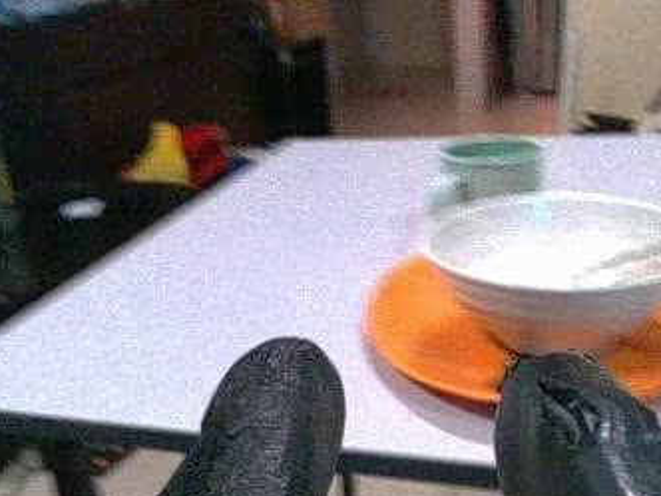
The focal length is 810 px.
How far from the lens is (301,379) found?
80 millimetres

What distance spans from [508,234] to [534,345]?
3.92 inches

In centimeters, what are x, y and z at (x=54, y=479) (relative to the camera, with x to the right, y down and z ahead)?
(-18.8, 15.8, 55.4)

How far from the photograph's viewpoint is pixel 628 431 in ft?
0.229

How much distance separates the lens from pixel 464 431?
0.416 m

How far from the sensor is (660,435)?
72mm

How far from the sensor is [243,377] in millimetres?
82

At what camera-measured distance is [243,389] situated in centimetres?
7.8

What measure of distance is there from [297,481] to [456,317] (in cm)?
45.9

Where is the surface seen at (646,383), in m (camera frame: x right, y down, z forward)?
(0.170, 0.073, 0.434)

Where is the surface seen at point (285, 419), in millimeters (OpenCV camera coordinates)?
(-4, 15, 72)

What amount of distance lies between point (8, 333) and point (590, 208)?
1.377 feet

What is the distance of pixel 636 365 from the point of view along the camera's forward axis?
45.4 centimetres

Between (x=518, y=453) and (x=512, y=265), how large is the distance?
43.7 cm

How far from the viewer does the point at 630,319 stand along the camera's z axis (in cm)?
42.0

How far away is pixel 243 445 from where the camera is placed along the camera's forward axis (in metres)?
0.070
